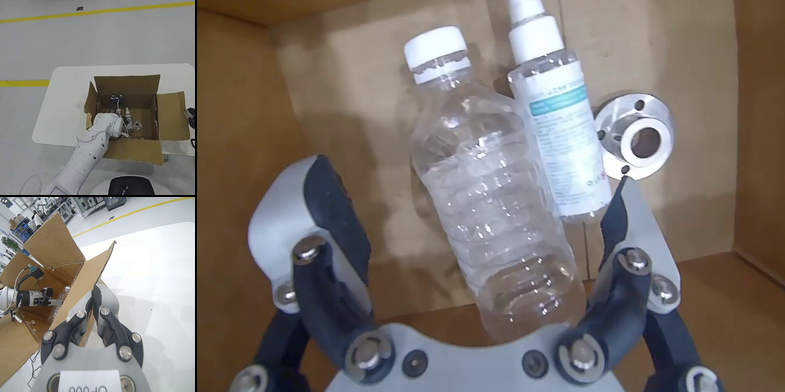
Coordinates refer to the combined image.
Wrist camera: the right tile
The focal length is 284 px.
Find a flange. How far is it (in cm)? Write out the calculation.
Location: (632, 137)
Edges: (628, 93), (645, 177)
Span in the image = sqrt((645 - 628)^2 + (177 - 93)^2) = 86 px
True span: about 5.4 cm
Depth = focal length * true span / span in the image = 284 * 5.4 / 86 = 17.8 cm
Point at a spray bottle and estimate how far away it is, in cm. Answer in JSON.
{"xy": [559, 117], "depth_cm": 14.8}
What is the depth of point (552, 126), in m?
0.150
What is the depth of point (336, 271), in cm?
8.1
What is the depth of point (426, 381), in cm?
5.4
